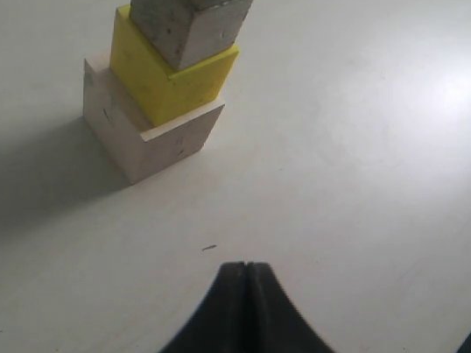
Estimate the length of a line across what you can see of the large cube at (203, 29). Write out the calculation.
True span ≈ 6.2 cm
Opposite edges: (140, 28), (238, 31)
Apparent span = √((238 − 140)² + (31 − 28)²) = 98 px
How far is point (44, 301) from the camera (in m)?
0.32
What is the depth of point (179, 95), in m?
0.30
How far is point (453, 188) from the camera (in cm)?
51.1
